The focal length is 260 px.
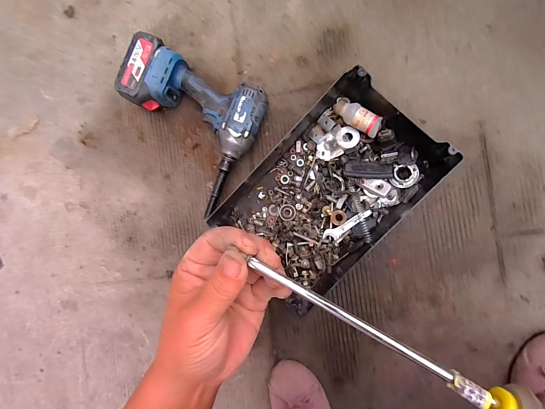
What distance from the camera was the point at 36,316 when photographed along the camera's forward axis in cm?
55.0

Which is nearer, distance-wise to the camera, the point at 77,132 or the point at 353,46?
the point at 353,46

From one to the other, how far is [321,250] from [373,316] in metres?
0.153

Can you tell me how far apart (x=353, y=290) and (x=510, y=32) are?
507 mm

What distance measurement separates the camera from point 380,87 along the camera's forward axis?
1.515ft

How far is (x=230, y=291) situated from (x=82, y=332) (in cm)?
55.3

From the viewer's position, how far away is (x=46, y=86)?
54.5 centimetres

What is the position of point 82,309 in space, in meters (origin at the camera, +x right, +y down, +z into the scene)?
(-0.386, 0.212, 0.532)

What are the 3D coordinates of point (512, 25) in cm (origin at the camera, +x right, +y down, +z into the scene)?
(39.8, -29.6, 43.5)

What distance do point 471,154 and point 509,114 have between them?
0.086 meters

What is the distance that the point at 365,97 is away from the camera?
0.420 m

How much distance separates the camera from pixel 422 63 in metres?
0.454

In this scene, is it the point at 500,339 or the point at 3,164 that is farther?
the point at 3,164

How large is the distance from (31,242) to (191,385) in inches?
22.51

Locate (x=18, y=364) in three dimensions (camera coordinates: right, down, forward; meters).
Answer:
(-0.529, 0.333, 0.546)

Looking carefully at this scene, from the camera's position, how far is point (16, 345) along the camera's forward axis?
54.5 centimetres

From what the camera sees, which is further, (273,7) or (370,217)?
(273,7)

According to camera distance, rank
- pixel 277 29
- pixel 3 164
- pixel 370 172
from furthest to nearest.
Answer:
pixel 3 164 > pixel 277 29 > pixel 370 172

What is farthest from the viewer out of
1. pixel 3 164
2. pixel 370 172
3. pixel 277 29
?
pixel 3 164

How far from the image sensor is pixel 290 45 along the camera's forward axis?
485 millimetres

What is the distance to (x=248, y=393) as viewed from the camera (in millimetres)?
489

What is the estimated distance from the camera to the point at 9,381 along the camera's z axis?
0.548m

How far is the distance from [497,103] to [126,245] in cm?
70.7
